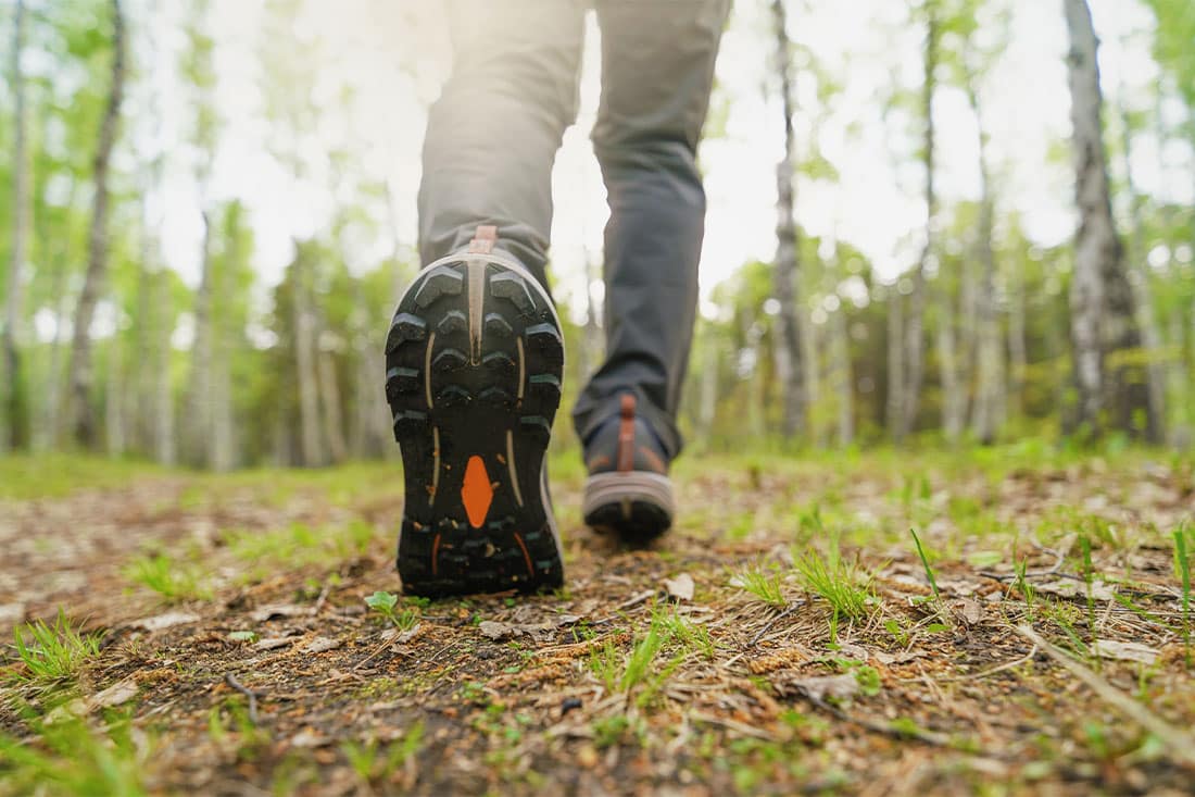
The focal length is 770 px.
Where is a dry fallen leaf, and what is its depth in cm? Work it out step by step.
Position in the image: (820, 686)
Opposite edges: (776, 687), (858, 686)
Size in the image = √((858 − 776)² + (687 − 686)²) = 82 px
Real size ≈ 4.3 cm
Distance from the camera = focal length × real size / size in the image = 770 × 4.3 / 82 = 40.4 cm
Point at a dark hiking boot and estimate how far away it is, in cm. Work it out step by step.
Position in the image: (476, 424)
Opposite edges: (476, 589), (479, 229)
Size in the image = √((479 − 476)² + (589 − 229)²) = 360 px
Real size ≈ 24.6 cm
Distance from the camera = focal length × real size / size in the image = 770 × 24.6 / 360 = 52.6 cm
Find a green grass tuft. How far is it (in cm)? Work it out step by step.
Position in the image: (54, 649)
Opposite edges: (16, 654), (98, 644)
Size in the image = √((98 − 16)² + (654 − 644)²) = 83 px
Real size ≈ 5.2 cm
Distance from the camera = focal length × real size / size in the image = 770 × 5.2 / 83 = 48.2 cm
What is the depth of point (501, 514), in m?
0.54
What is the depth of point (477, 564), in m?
0.55
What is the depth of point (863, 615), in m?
0.49
